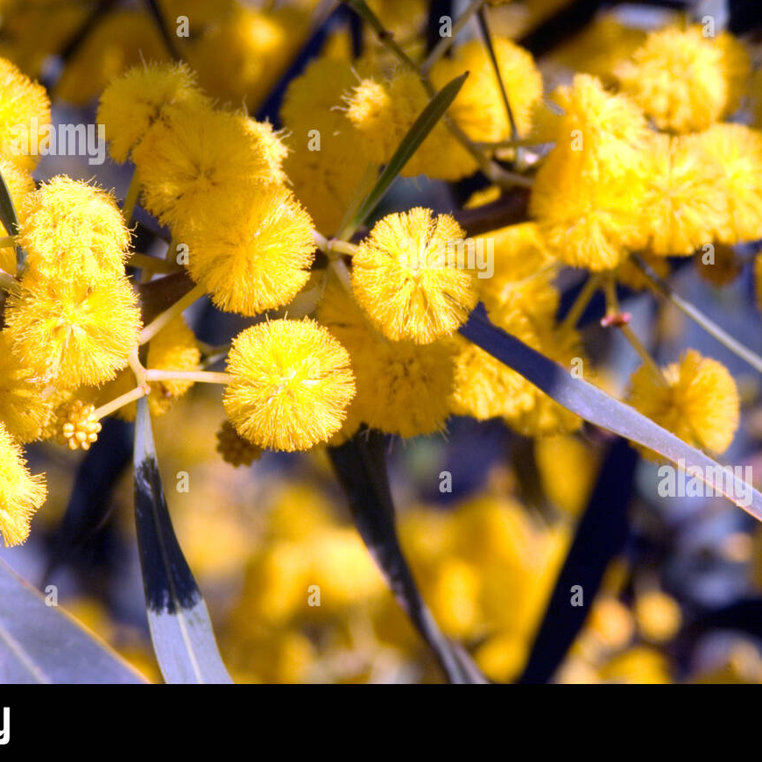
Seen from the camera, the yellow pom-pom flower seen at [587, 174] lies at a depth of 4 inches.
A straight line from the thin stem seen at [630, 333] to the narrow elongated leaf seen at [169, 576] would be 2 inches long.
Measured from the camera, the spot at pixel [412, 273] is 4 inches away.
